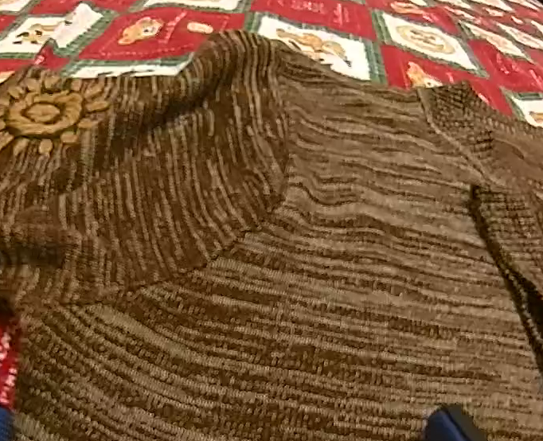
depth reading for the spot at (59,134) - 167 mm
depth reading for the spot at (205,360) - 107 mm
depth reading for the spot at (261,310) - 122 mm
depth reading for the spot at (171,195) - 144 mm
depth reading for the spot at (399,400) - 109 mm
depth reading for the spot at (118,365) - 100 mm
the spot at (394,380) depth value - 113 mm
